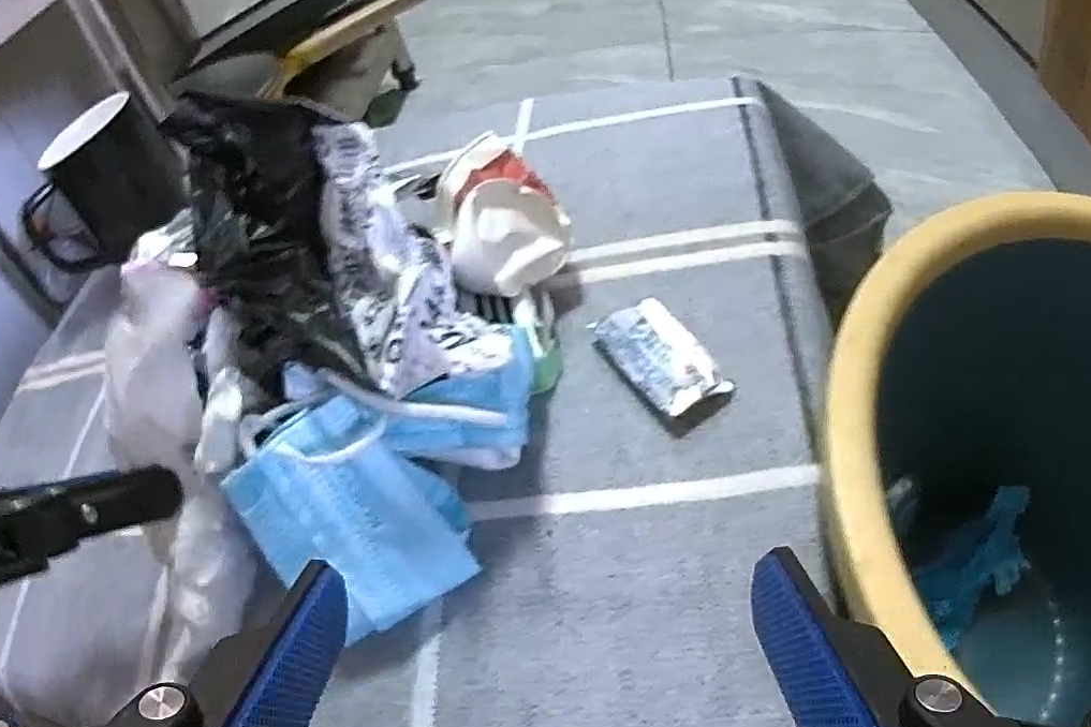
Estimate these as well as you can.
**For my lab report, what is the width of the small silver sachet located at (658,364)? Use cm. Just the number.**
3.0

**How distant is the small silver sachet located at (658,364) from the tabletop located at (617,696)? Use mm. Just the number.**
118

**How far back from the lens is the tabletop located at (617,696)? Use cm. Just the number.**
18.3

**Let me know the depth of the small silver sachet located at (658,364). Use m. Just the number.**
0.239

